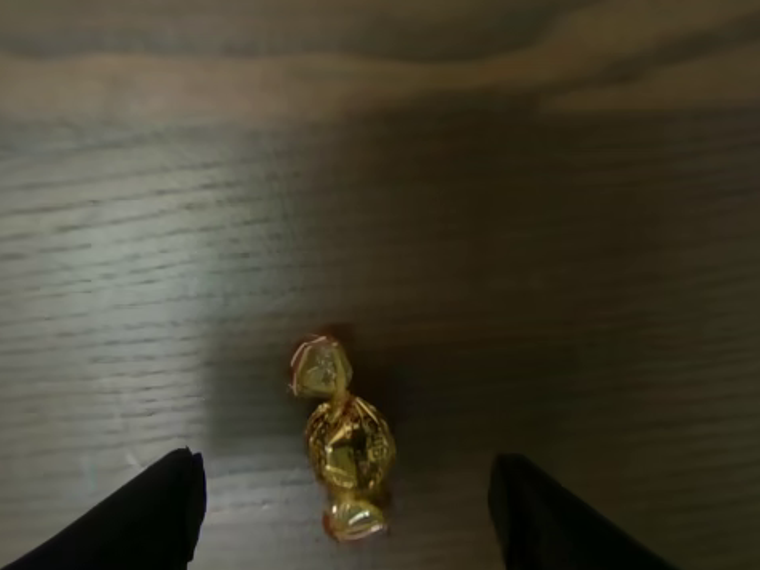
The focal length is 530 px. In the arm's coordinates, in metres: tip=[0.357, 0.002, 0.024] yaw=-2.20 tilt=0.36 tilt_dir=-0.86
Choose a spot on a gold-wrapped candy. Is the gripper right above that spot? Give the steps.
Gold-wrapped candy: pixel (344, 441)
Going straight down, the gripper lands at: (347, 404)
Error right in the picture ≈ -0.001 m
Error up in the picture ≈ -0.008 m
Picture right, in the arm's axes = (cos(yaw), sin(yaw)) = (cos(-2.20), sin(-2.20)) = (-0.589, -0.808)
Picture up, in the arm's axes = (-sin(yaw), cos(yaw)) = (0.808, -0.589)
Move = error right × picture right + error up × picture up = -0.001 × (-0.589, -0.808) + (-0.008) × (0.808, -0.589) = (-0.006, 0.006) m
Goal = tip + move = (0.357, 0.002) + (-0.006, 0.006) = (0.351, 0.008) m
Distance to move = √((-0.006)² + 0.006²) = 0.008 m
Lined up (within 0.02 m)? 0.008 < 0.02, so yes
